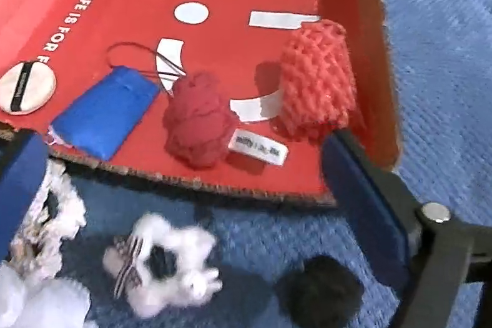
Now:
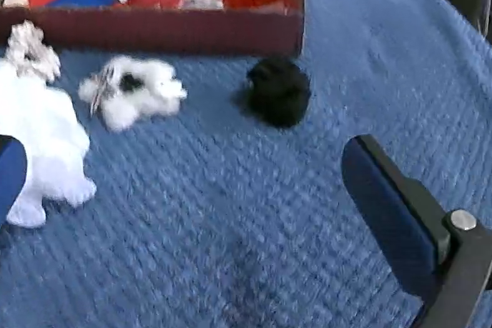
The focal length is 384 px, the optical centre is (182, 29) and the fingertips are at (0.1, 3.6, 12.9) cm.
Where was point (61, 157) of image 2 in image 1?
out of view
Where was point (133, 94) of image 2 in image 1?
[162, 283]
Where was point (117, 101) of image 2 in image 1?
[143, 290]
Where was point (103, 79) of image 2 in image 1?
[130, 251]
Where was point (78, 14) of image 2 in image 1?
[101, 167]
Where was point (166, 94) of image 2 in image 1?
[198, 289]
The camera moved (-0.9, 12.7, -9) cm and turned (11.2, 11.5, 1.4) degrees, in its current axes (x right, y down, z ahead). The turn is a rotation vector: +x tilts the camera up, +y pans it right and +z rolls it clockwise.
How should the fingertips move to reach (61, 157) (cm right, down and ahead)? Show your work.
Match in image 1: out of view, so can't triangulate
Estimated depth ≈ 14.6 cm
Right of the camera ≈ -5.0 cm
Down from the camera ≈ 5.3 cm
Offset = (right, down, depth) - fingertips = (-5.0, 5.3, 14.6) - (0.1, 3.6, 12.9) = (-5.1, 1.7, 1.7) cm
Between the fingers? no
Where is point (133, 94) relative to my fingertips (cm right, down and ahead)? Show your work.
Match in image 1: (162, 283)
Lens distortion: too large to triangulate
Estimated depth ≈ 22.6 cm
Right of the camera = (x - centre x) × depth / focal length = (133 - 182) × 22.6 / 384 = -2.9 cm
Down from the camera = (y - centre y) × depth / focal length = (94 - 29) × 22.6 / 384 = 3.8 cm
Offset = (right, down, depth) - fingertips = (-2.9, 3.8, 22.6) - (0.1, 3.6, 12.9) = (-3.0, 0.2, 9.7) cm
Between the fingers? no
